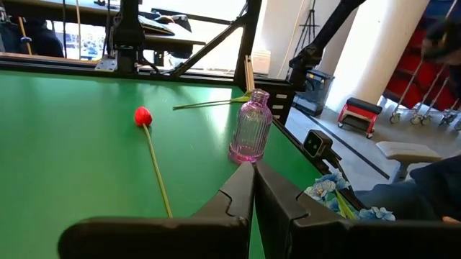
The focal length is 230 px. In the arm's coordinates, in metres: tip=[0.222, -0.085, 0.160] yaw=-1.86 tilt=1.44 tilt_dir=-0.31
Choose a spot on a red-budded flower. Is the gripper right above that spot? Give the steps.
Red-budded flower: pixel (142, 114)
Going straight down, the gripper lands: below the image
Gap right in the image ≈ -0.166 m
Gap up in the image ≈ 0.338 m
Image right, in the arm's axes = (cos(yaw), sin(yaw)) = (cos(-1.86), sin(-1.86)) = (-0.285, -0.958)
Image up, in the arm's axes = (-sin(yaw), cos(yaw)) = (0.958, -0.285)
Move = gap right × image right + gap up × image up = -0.166 × (-0.285, -0.958) + 0.338 × (0.958, -0.285) = (0.371, 0.063) m
Goal = tip + move = (0.222, -0.085) + (0.371, 0.063) = (0.593, -0.022) m
Length of the move = √(0.371² + 0.063²) = 0.376 m
Lined up (within 0.02 m)? 0.376 ≥ 0.02, so no
